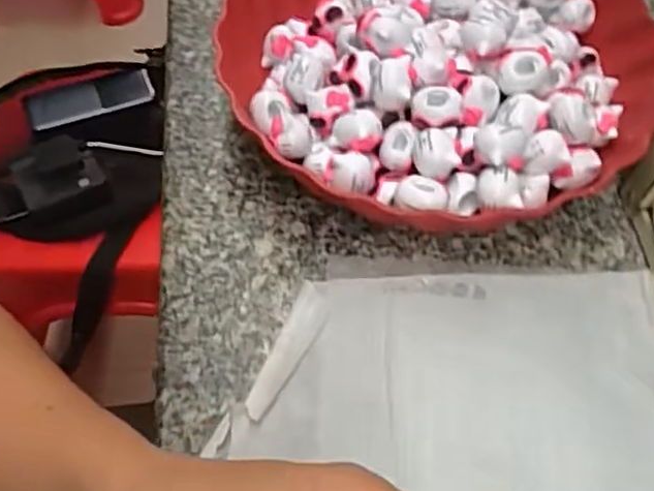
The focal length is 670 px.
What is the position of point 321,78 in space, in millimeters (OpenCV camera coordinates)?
(-3, -92, 367)

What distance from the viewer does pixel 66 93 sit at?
0.685m

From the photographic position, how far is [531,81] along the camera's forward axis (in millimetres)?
331

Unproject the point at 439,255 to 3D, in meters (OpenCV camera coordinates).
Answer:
(0.058, 0.005, 0.343)

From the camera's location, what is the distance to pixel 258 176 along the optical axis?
37.3 centimetres

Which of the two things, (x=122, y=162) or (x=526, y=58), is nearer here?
(x=526, y=58)

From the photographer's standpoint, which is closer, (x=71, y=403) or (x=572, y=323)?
(x=71, y=403)

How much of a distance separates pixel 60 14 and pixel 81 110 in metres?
1.154

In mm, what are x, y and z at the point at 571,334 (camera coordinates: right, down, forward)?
(115, 42, 314)

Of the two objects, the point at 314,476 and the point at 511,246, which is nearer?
the point at 314,476

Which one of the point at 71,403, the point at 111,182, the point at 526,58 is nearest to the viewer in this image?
the point at 71,403

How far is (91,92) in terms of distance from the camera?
27.12 inches

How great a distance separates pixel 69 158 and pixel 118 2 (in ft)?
3.902

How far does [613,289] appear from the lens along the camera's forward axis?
1.077 feet

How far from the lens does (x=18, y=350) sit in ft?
0.937

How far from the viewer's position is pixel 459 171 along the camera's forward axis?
331mm

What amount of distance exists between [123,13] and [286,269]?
1575 millimetres

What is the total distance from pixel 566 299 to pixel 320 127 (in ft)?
0.498

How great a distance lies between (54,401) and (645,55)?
348 mm

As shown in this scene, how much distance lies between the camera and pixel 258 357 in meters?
0.312

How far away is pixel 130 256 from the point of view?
2.131 feet

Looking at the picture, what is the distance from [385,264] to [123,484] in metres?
0.175

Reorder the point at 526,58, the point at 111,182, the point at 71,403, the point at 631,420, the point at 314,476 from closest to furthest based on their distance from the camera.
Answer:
the point at 314,476, the point at 71,403, the point at 631,420, the point at 526,58, the point at 111,182
